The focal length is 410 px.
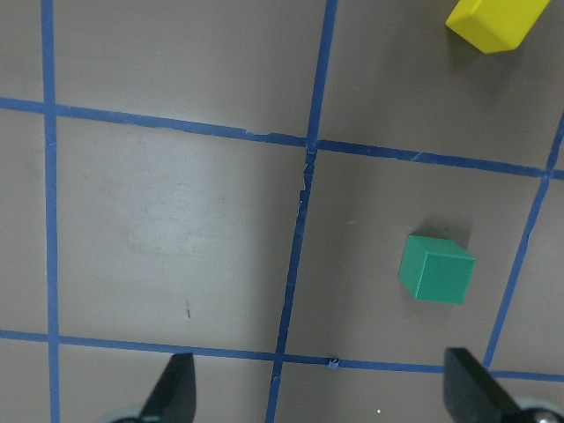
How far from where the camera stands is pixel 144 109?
0.37 metres

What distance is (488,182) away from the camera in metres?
0.41

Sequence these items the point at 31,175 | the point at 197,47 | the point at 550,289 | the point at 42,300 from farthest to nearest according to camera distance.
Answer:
the point at 550,289, the point at 42,300, the point at 31,175, the point at 197,47

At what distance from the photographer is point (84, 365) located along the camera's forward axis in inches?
17.52

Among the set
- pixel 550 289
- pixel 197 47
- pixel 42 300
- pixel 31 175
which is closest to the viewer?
pixel 197 47

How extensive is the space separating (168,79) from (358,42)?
173mm

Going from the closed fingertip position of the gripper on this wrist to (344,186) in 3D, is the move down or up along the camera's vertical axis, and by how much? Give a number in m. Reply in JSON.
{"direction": "up", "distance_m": 0.084}

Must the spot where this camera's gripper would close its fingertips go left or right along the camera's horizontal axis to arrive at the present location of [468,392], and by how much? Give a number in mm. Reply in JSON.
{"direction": "right", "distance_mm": 44}

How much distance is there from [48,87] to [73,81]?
24mm

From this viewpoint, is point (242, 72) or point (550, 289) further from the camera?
point (550, 289)

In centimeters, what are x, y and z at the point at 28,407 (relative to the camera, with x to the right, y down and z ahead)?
(-28.8, 21.9, 45.7)

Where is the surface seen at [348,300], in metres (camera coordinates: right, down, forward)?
(0.069, 0.095, 0.441)

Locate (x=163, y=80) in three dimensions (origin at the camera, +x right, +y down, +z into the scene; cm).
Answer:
(-10.8, -11.9, 36.7)

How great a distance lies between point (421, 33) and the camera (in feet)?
1.21

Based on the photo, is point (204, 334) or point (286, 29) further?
point (204, 334)

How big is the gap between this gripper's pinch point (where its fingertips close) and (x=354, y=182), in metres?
0.27

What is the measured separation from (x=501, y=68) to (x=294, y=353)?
35.8 centimetres

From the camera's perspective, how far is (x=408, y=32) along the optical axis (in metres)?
0.37

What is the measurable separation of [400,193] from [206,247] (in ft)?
0.67

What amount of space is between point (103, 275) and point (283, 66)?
273 millimetres

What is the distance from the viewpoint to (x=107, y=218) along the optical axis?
1.312 feet

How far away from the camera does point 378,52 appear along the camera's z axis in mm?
370

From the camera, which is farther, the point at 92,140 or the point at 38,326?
the point at 38,326

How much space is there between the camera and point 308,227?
0.41 m

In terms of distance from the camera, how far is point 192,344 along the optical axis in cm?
44.5

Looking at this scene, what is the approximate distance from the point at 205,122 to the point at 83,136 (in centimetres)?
11.3

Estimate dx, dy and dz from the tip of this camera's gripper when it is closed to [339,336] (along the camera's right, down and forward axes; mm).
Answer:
(49, 79, 293)
